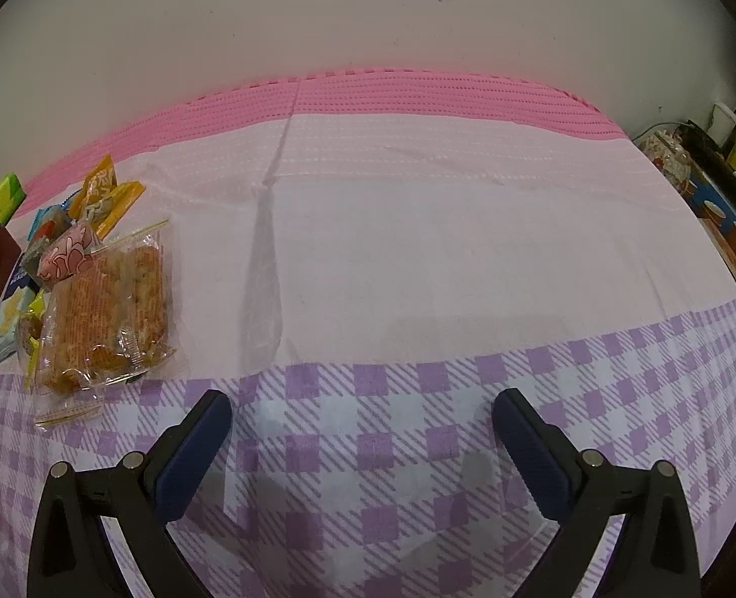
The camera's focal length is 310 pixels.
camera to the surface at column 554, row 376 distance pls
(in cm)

12cm.

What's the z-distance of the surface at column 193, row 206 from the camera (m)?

0.18m.

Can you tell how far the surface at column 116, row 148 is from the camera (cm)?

26cm.

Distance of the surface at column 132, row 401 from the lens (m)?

0.11m.

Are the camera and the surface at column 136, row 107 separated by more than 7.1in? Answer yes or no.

Yes.

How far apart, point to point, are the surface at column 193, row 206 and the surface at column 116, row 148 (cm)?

26cm.

